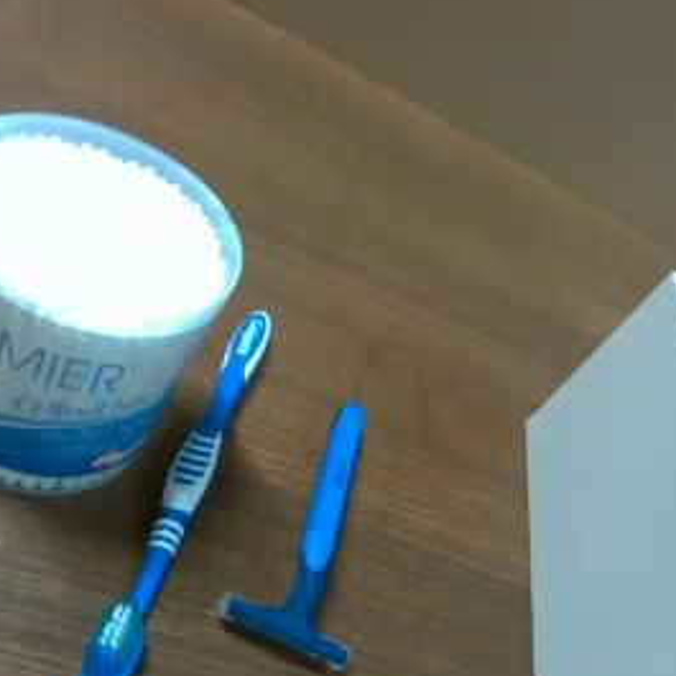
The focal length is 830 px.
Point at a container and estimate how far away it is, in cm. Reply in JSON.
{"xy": [42, 391], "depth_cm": 21.6}
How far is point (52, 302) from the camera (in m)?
0.20
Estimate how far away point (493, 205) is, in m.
0.54
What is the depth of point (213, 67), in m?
0.47
